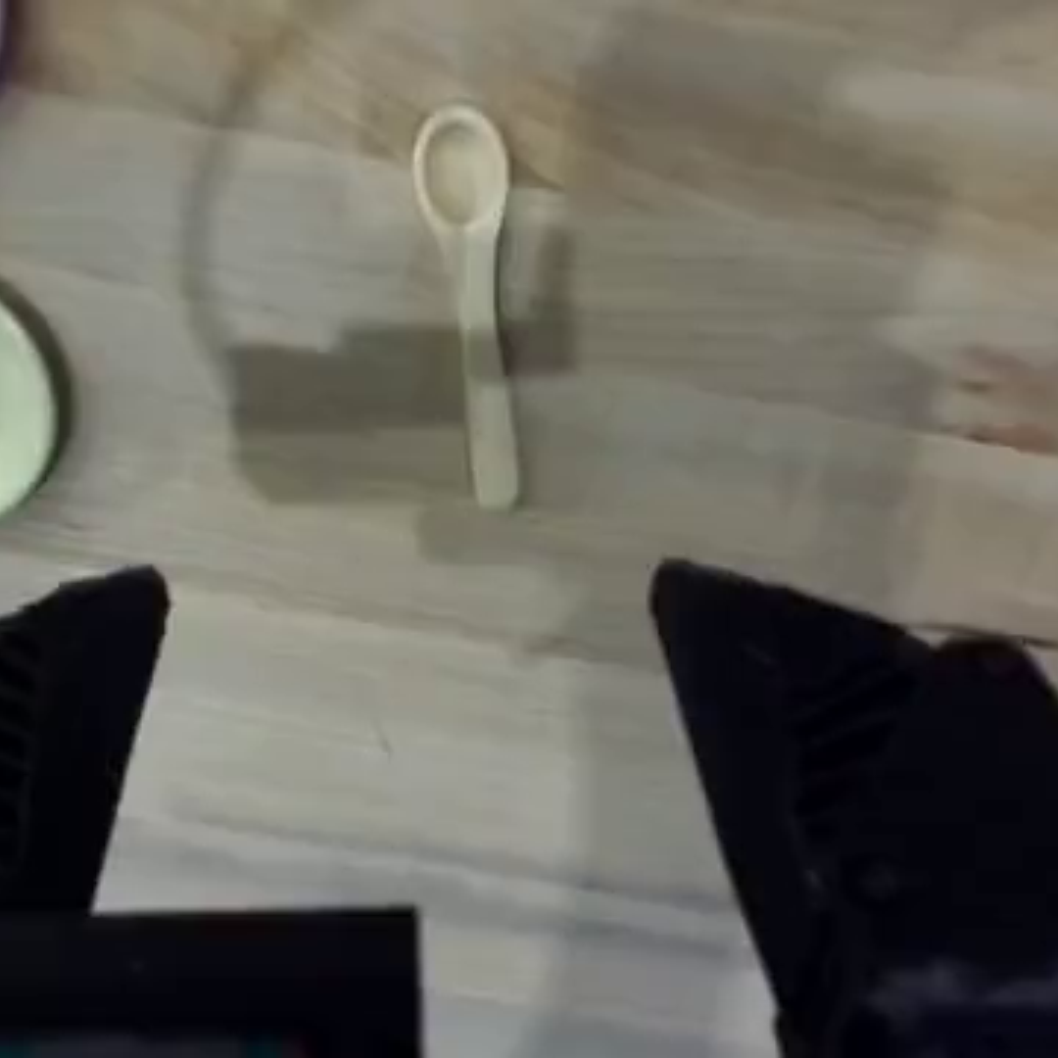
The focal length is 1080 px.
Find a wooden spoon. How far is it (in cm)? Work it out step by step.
Pixel: (471, 280)
Edges: (458, 103), (473, 497)
Span in pixels = √((473 − 458)² + (497 − 103)²) = 394 px
Real span ≈ 10.8 cm
Depth = focal length × real span ÷ span in pixels = 1080 × 10.8 ÷ 394 = 29.6 cm
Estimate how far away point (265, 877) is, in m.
0.375
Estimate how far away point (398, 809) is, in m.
0.361
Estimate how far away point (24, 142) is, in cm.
28.6
